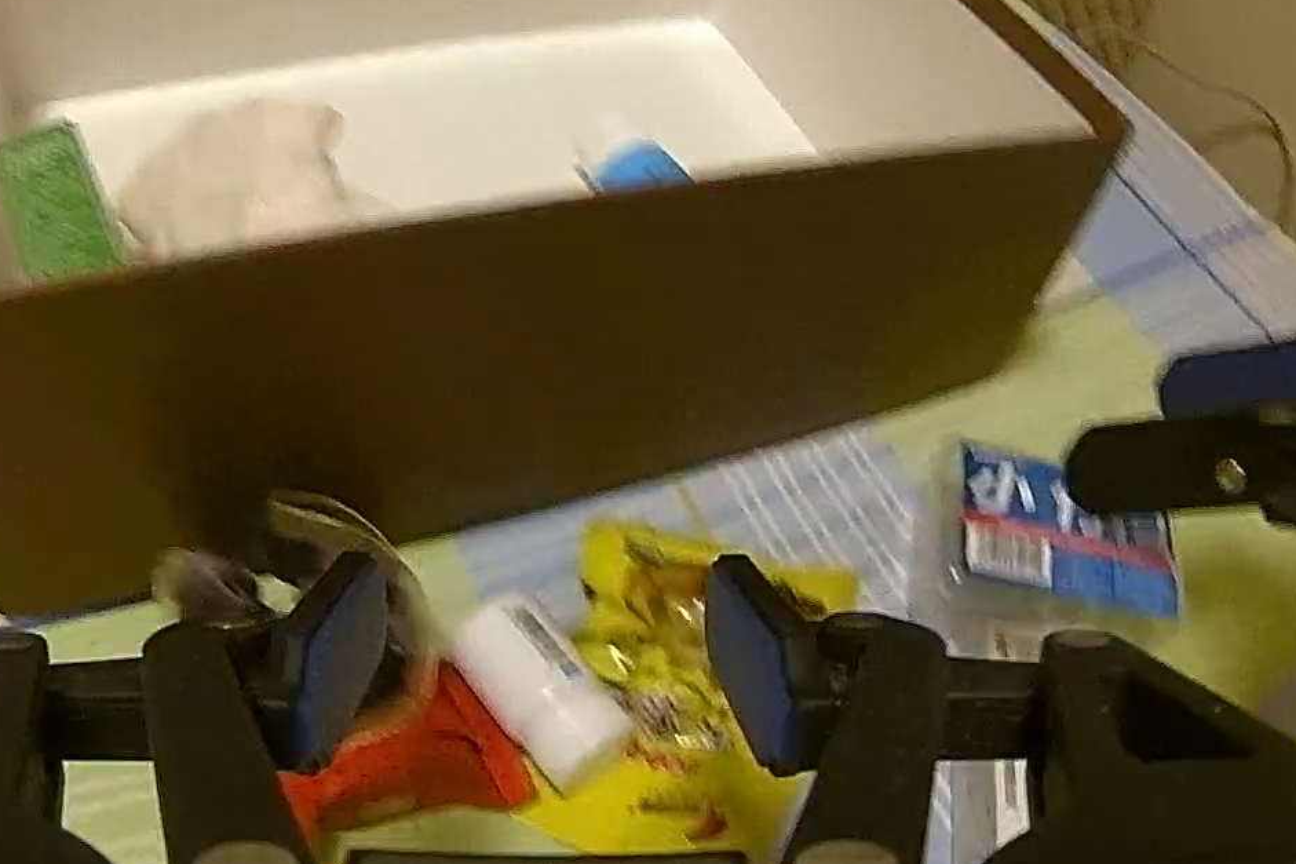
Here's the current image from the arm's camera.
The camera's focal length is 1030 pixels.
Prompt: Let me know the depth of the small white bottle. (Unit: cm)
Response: 23.9 cm

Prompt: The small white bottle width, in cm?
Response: 2.5 cm

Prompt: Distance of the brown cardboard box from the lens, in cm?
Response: 24.8 cm

